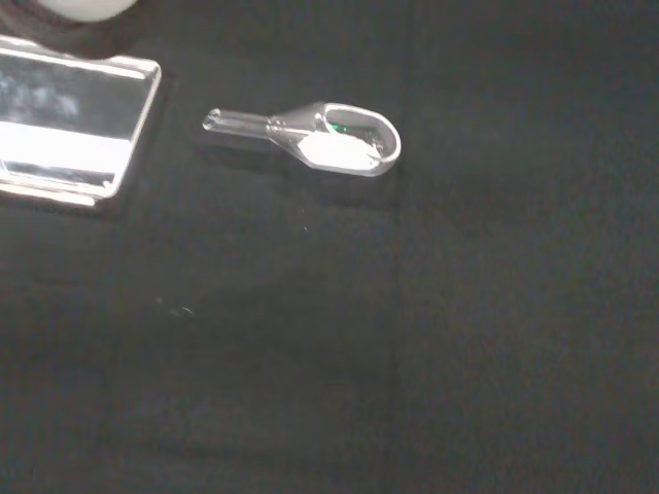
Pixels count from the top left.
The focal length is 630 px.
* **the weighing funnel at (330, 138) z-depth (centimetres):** 34.9
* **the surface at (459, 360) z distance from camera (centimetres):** 29.8
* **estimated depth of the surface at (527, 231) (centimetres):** 34.1
